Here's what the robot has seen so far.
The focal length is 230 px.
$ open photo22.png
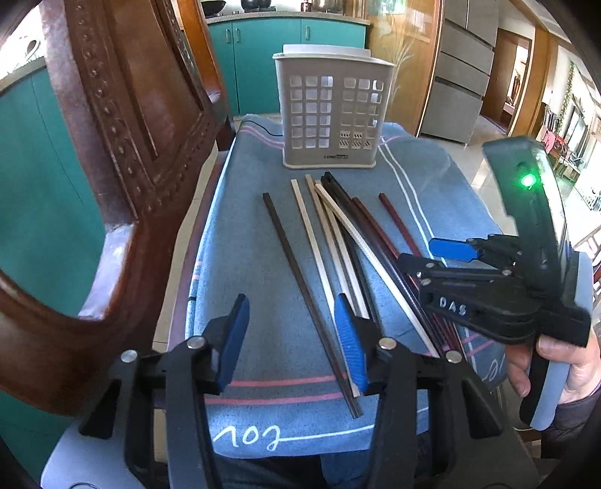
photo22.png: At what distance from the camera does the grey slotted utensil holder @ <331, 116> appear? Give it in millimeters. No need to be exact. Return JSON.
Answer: {"estimate_mm": 250}
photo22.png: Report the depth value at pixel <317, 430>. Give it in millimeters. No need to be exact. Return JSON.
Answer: {"estimate_mm": 119}
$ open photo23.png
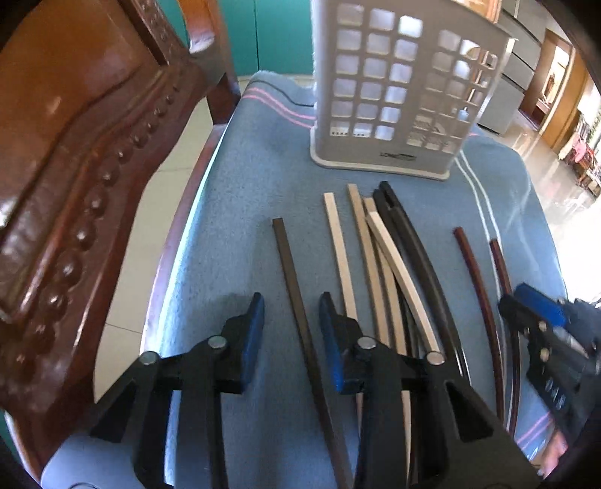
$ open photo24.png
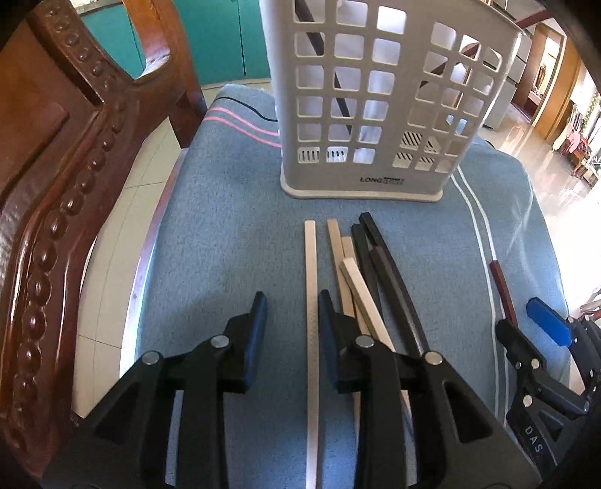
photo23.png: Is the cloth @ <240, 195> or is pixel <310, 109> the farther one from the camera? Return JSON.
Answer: {"estimate": "pixel <310, 109>"}
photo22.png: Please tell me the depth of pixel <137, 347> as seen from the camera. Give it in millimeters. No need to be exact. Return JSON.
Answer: {"estimate_mm": 91}
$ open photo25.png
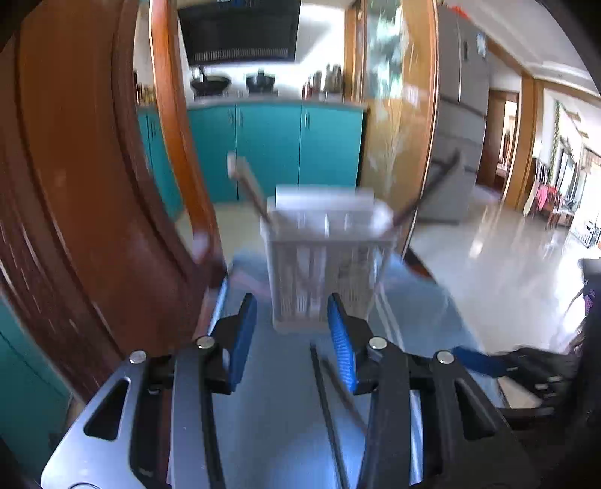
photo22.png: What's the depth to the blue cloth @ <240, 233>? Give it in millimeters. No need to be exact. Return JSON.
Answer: {"estimate_mm": 221}
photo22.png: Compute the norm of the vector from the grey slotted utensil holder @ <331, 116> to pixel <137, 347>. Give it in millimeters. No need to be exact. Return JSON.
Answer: {"estimate_mm": 291}
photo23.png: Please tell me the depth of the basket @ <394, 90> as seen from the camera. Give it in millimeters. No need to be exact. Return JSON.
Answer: {"estimate_mm": 112}
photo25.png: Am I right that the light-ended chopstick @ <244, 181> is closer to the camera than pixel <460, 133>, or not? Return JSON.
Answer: {"estimate": true}
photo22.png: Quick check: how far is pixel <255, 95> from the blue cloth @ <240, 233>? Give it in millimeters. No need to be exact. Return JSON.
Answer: {"estimate_mm": 1457}
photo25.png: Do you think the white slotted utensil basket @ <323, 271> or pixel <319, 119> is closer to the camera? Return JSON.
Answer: {"estimate": "white slotted utensil basket @ <323, 271>"}
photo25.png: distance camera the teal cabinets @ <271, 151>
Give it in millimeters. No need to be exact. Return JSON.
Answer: {"estimate_mm": 1405}
